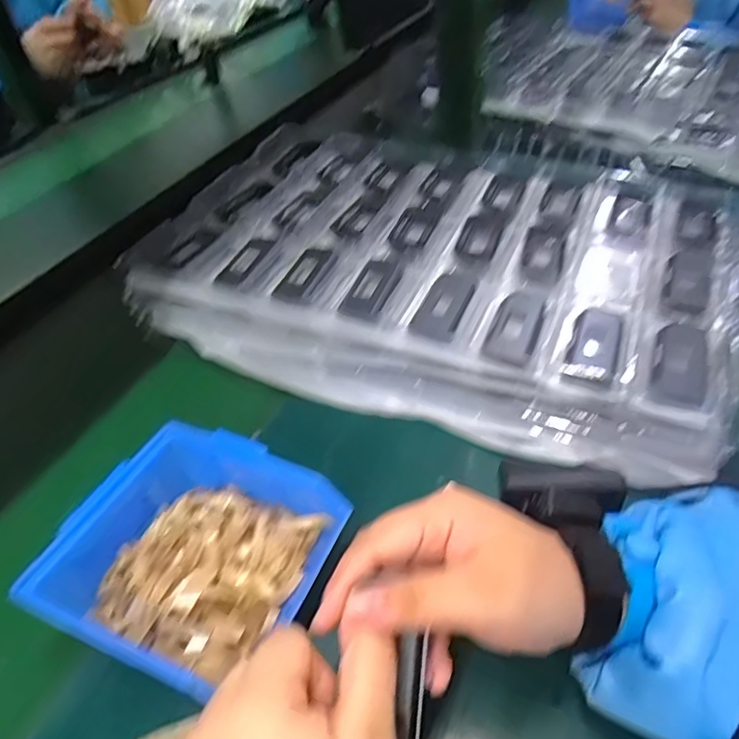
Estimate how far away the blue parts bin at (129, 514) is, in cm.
33.4
